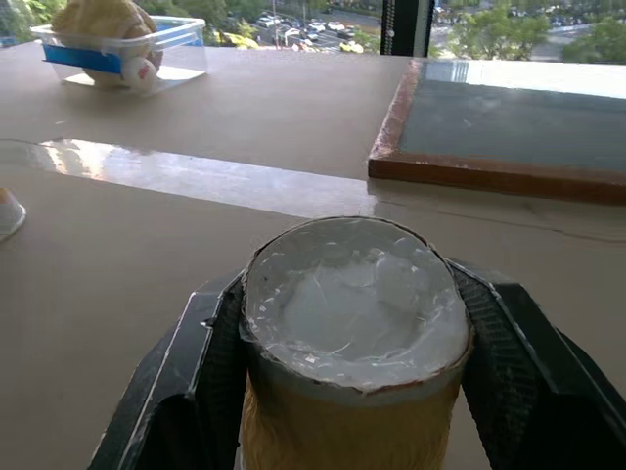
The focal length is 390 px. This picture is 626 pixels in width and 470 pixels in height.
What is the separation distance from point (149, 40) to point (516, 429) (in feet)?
1.671

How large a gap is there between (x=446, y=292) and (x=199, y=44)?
540mm

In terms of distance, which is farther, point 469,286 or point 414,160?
point 414,160

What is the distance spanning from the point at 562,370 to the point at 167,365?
0.063 m

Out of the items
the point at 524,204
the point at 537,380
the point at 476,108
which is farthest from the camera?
the point at 476,108

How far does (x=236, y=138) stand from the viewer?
350mm

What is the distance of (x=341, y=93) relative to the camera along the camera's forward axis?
443 mm

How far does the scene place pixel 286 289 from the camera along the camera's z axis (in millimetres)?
87

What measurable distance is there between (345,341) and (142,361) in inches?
1.46

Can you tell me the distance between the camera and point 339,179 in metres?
0.283

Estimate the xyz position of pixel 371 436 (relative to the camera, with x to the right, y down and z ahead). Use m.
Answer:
(0.012, 0.036, 0.071)

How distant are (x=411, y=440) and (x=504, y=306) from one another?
0.031 metres

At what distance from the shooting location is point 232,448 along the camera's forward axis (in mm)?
76

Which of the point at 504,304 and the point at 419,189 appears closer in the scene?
the point at 504,304

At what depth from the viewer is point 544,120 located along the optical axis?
0.328 m

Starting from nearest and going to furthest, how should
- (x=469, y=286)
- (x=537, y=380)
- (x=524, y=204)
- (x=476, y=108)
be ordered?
(x=537, y=380) → (x=469, y=286) → (x=524, y=204) → (x=476, y=108)

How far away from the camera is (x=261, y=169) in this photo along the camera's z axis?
0.298 meters

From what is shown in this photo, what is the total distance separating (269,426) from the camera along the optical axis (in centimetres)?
7.9

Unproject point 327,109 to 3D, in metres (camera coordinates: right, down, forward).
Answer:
(0.020, -0.130, 0.403)

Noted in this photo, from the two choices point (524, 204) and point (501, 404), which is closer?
point (501, 404)

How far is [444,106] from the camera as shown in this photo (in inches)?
14.29

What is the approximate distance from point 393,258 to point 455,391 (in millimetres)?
31

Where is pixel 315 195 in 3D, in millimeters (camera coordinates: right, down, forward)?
(6, -27, 266)
